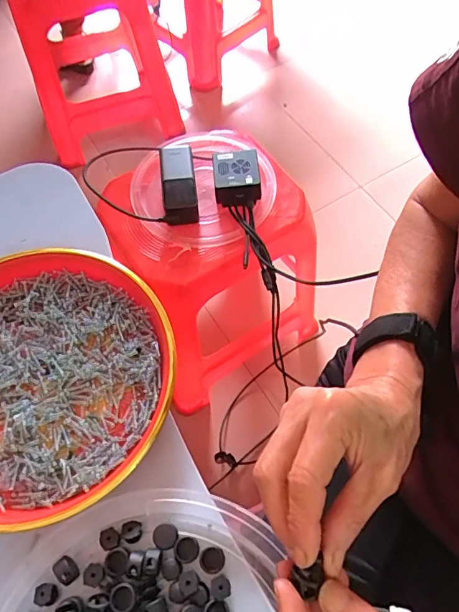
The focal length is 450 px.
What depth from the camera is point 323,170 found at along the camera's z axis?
168.8 cm

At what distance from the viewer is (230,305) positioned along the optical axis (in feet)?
3.538

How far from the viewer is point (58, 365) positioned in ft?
1.220

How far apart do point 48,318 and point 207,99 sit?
1.426 metres

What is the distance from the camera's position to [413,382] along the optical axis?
0.289 meters

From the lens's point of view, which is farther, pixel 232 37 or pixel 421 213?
pixel 232 37

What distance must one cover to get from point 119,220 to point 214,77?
1.123 metres

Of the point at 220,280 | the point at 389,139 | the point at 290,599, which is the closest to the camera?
the point at 290,599

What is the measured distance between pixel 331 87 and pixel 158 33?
0.703m

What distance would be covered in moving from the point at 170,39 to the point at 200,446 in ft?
4.367

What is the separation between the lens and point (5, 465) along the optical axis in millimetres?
340

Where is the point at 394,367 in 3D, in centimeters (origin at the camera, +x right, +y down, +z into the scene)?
(10.8, 4.0, 29.6)

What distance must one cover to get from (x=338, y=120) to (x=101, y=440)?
1720 mm

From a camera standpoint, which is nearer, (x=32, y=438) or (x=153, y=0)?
(x=32, y=438)

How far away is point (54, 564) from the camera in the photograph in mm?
309

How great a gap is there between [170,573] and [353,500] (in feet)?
0.489

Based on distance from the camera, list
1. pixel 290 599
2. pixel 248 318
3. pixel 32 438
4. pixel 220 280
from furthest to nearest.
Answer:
1. pixel 248 318
2. pixel 220 280
3. pixel 32 438
4. pixel 290 599

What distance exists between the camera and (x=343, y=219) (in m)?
1.318

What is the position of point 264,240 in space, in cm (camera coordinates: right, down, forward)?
(5.7, -10.6, 73.1)

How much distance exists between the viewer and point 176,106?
156.0 cm

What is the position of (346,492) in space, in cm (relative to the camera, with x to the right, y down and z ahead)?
(6.2, 9.8, 23.7)

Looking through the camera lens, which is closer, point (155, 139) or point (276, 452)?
point (276, 452)

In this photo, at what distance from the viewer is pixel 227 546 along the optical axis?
320 mm
